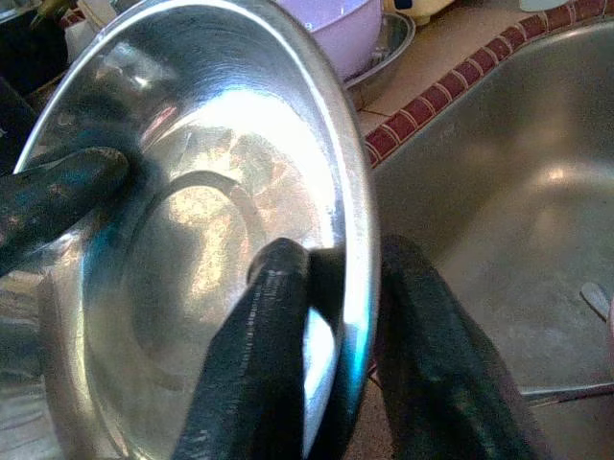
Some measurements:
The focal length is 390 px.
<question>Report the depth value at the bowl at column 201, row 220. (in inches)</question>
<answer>5.5 inches.</answer>
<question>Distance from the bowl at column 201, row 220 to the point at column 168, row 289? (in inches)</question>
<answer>1.2 inches.</answer>
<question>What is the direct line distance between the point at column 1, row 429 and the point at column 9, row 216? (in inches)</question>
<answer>3.2 inches.</answer>
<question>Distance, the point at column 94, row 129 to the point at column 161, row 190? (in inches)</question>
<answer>1.4 inches.</answer>
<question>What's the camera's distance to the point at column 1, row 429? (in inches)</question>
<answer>5.5 inches.</answer>
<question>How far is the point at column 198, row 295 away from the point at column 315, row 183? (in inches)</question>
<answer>2.4 inches.</answer>
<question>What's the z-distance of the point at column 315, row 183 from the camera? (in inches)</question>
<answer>4.2 inches.</answer>
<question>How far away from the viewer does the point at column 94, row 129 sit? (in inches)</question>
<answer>6.1 inches.</answer>
